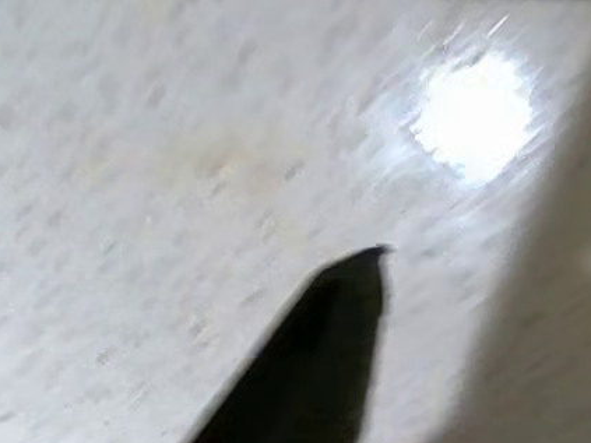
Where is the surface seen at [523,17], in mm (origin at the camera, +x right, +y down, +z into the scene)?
(53, -48, 213)

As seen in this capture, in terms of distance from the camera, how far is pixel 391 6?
0.220 meters

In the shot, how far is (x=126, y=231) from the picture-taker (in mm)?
262

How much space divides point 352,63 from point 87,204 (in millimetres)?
82

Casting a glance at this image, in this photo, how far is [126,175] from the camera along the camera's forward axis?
0.255 m

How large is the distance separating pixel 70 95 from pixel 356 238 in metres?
0.077

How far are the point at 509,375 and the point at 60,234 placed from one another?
0.127 metres

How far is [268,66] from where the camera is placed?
0.768ft

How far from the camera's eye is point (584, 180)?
22.5cm

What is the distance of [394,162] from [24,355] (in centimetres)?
12.6

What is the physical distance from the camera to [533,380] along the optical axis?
0.828 feet

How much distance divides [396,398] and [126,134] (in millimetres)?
101

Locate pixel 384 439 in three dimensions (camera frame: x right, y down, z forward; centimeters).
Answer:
(2.6, 6.5, 27.2)

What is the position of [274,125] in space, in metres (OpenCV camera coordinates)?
(-0.004, -0.024, 0.240)

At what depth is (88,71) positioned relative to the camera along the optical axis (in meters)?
0.246

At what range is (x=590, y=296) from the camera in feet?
0.781

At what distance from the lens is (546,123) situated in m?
0.222

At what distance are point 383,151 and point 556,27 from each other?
0.053 meters
